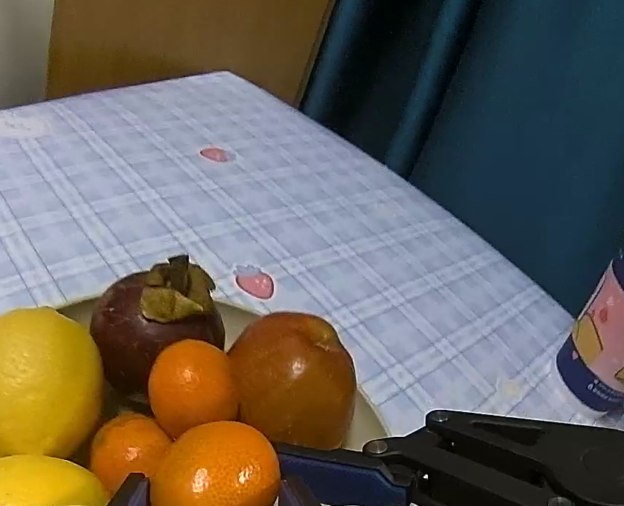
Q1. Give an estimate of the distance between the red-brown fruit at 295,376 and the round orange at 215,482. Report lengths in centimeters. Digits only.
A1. 7.4

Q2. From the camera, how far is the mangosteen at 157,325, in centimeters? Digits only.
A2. 19.9

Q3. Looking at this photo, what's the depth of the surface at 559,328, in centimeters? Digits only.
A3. 42.1

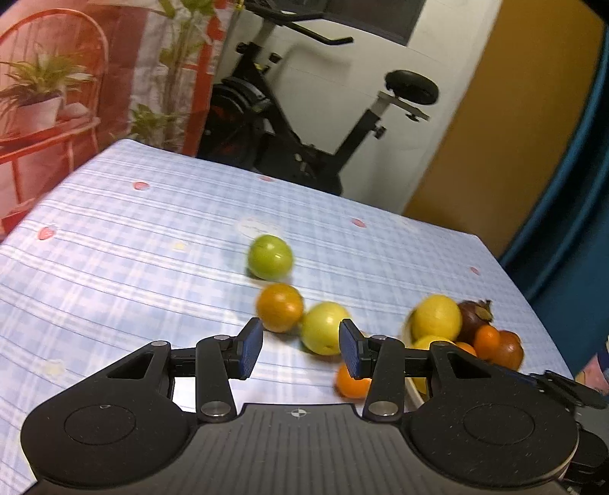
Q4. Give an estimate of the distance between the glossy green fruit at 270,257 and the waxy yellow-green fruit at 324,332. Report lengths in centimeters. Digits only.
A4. 9.1

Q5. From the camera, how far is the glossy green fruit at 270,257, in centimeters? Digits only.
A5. 27.3

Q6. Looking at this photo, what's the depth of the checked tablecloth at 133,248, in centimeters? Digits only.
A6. 26.5

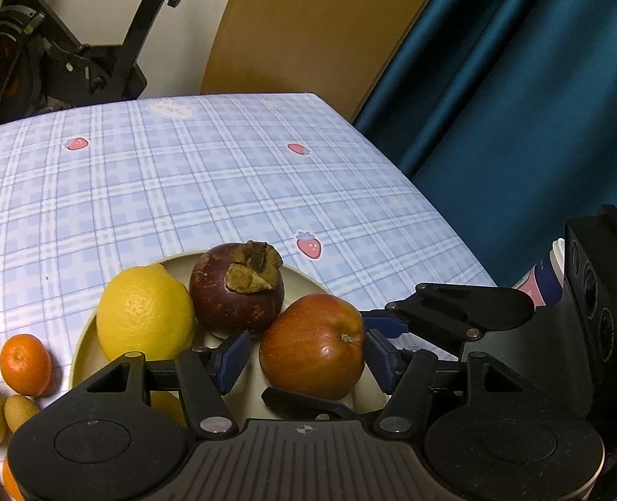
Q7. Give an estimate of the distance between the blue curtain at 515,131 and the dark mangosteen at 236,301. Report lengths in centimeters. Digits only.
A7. 40.9

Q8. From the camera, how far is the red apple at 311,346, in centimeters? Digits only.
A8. 13.4

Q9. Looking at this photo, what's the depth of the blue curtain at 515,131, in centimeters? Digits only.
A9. 32.1

